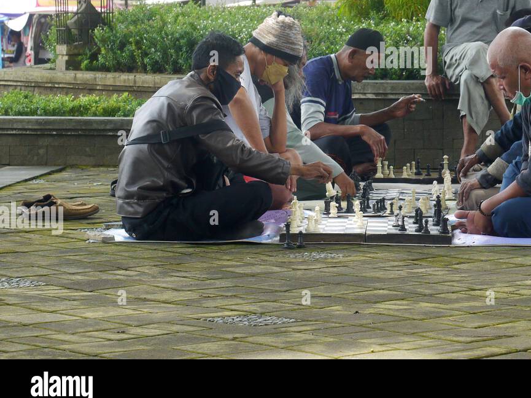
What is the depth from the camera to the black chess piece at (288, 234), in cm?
704.5
